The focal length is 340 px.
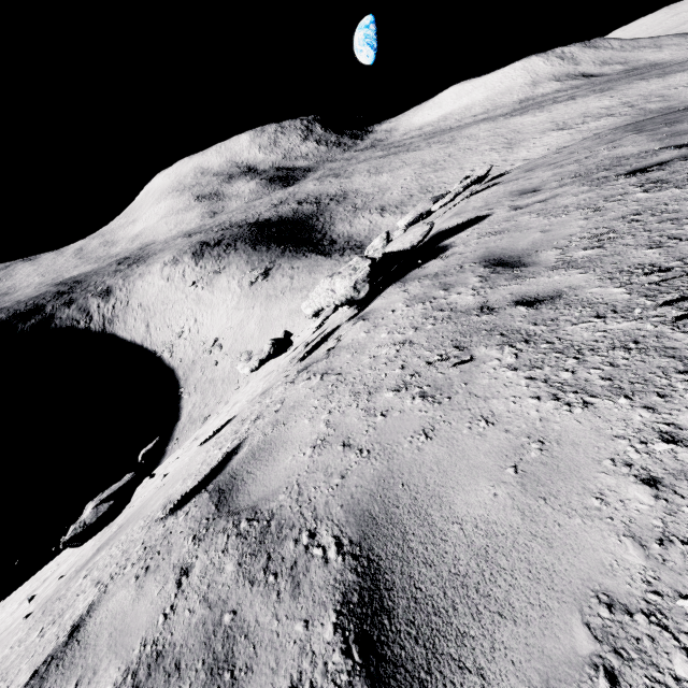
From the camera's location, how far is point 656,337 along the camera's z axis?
2092 millimetres

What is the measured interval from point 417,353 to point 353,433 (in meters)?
1.07

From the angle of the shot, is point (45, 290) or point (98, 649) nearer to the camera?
point (98, 649)

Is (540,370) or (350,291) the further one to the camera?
(350,291)

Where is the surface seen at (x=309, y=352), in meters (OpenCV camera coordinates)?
(-0.62, 0.14, 6.12)

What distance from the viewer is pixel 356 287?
5516mm

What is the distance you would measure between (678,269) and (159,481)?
708 cm

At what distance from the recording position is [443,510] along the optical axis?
5.54ft

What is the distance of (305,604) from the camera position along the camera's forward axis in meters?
1.57

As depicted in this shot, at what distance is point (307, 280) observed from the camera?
169ft

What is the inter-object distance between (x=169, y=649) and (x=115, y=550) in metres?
2.20

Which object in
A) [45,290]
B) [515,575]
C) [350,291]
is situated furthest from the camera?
[45,290]

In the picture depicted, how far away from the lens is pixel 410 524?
1701 mm

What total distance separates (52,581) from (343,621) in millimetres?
5368

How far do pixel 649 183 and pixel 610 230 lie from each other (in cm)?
160

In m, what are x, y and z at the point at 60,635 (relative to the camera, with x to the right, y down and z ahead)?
(-1.78, 1.84, 2.17)

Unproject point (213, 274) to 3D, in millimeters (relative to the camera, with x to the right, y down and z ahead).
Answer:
(-23849, -12661, 62812)

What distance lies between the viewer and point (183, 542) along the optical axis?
7.48 ft

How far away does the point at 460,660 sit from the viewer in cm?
117

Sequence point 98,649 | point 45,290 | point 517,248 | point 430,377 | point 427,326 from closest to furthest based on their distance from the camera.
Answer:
point 98,649, point 430,377, point 427,326, point 517,248, point 45,290

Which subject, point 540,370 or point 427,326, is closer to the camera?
point 540,370

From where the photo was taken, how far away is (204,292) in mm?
61156

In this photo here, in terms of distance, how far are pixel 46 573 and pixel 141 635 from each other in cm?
595
